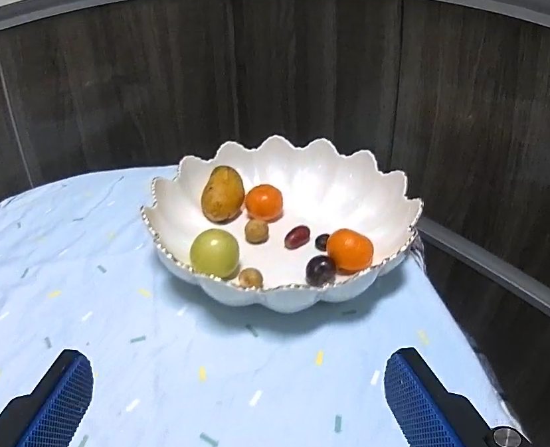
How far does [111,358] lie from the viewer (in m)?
0.319

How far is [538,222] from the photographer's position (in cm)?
43.3

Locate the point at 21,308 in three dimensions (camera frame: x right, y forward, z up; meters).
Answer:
(-0.261, 0.358, -0.087)

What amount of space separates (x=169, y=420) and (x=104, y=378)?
72mm

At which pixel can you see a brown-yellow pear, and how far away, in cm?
(222,195), 46.3 cm

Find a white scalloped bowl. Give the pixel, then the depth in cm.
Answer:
(338, 179), 50.3 cm

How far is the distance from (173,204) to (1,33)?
0.402m

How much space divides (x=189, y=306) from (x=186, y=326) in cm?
2.5

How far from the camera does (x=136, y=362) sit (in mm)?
318

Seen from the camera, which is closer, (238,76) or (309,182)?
(309,182)

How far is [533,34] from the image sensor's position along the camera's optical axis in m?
0.348

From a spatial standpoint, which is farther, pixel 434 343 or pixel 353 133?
pixel 353 133

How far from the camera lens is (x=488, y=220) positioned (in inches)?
19.38

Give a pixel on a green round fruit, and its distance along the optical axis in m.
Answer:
[214,252], 0.378 m

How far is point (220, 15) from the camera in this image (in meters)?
0.717

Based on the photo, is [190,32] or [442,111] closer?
[442,111]

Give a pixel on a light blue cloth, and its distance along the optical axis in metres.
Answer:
(165, 378), 0.305 metres

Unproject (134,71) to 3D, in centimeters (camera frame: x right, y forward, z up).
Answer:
(-24.2, 65.6, 27.1)

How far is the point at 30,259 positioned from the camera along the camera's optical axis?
0.424 m

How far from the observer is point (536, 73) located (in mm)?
367

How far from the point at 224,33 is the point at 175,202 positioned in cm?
45.2
